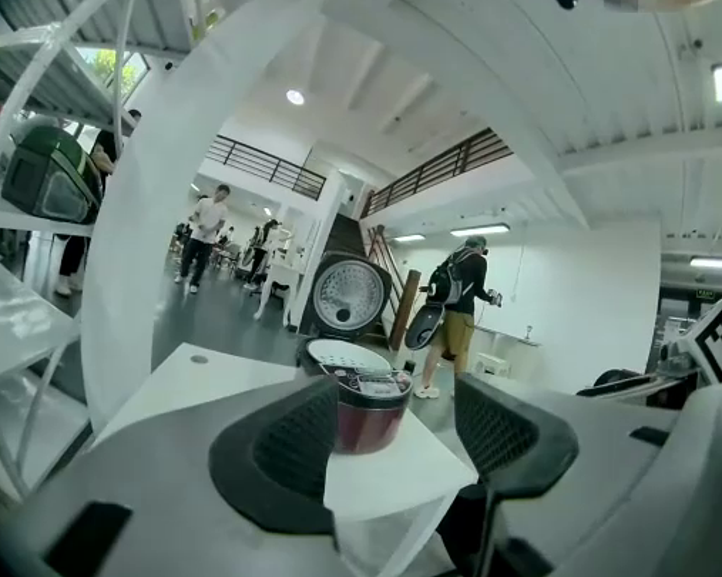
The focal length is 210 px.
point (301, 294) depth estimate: 9.0 feet
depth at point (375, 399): 1.3 feet
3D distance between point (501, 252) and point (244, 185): 21.3 feet
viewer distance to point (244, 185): 17.6 feet
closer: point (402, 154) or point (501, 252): point (501, 252)
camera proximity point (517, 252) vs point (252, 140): point (517, 252)
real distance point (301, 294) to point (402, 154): 19.0 feet
